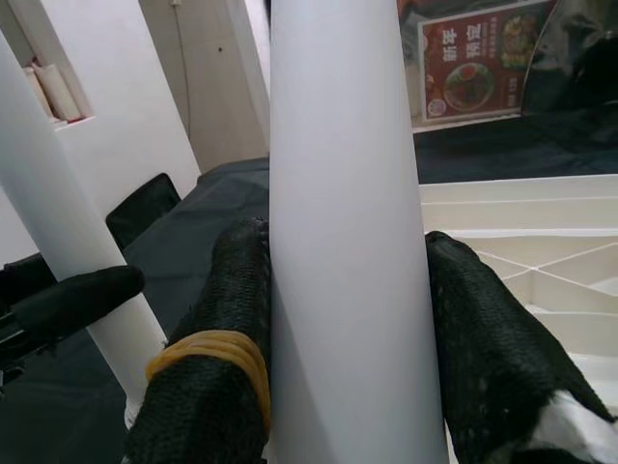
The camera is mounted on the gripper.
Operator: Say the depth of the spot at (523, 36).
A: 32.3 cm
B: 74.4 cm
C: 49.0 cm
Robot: B
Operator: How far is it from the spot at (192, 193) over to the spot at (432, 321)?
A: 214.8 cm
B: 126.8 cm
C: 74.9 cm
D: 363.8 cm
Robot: C
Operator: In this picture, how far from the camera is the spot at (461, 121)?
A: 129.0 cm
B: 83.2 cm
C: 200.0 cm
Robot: B
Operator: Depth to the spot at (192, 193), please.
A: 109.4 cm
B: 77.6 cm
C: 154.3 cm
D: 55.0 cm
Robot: B
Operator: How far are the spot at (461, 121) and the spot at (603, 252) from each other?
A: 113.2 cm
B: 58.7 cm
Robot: B
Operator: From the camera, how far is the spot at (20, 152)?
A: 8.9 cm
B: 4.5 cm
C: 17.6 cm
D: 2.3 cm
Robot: C
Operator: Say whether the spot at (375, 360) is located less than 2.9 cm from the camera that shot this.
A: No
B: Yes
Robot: A
